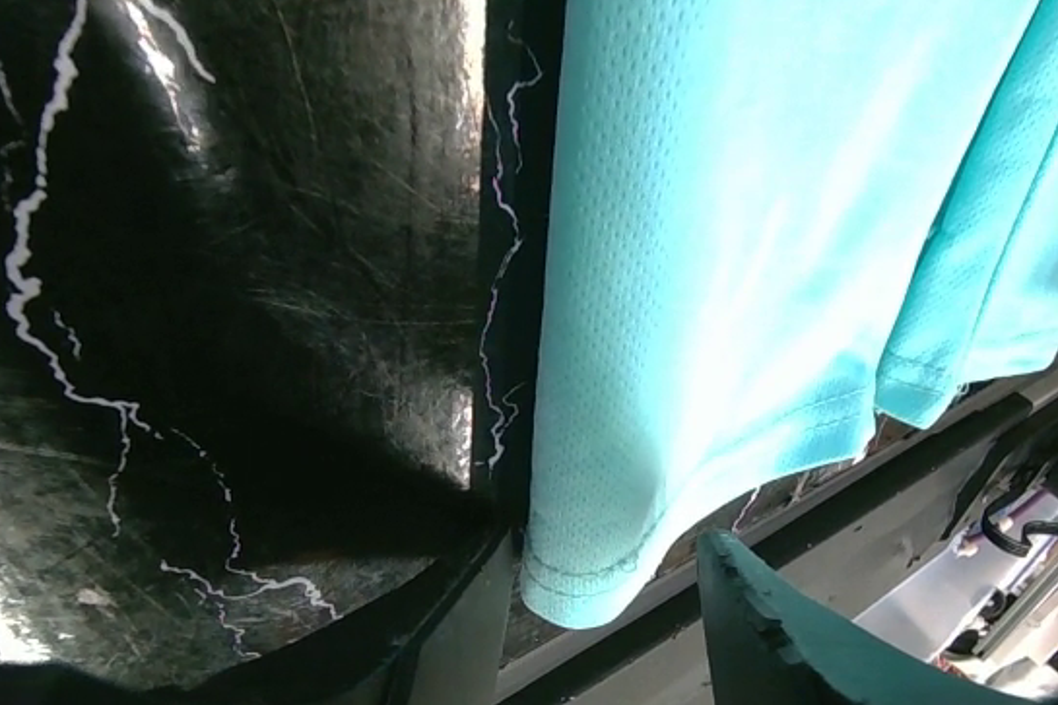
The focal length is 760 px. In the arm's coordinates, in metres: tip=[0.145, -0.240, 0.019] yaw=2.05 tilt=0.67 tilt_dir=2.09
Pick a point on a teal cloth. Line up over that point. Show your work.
Teal cloth: pixel (843, 197)
Spot straight below the gripper: (596, 546)
Offset right in the image ≈ 0.064 m
Offset up in the image ≈ 0.050 m
Image right, in the arm's axes = (cos(yaw), sin(yaw)) = (cos(2.05), sin(2.05)) = (-0.461, 0.887)
Image up, in the arm's axes = (-sin(yaw), cos(yaw)) = (-0.887, -0.461)
Move = offset right × image right + offset up × image up = 0.064 × (-0.461, 0.887) + 0.050 × (-0.887, -0.461) = (-0.074, 0.034) m
Target = tip + move = (0.145, -0.240) + (-0.074, 0.034) = (0.071, -0.206) m
Distance to move = √((-0.074)² + 0.034²) = 0.081 m
Lined up to begin with (within 0.02 m)? 0.081 ≥ 0.02, so no
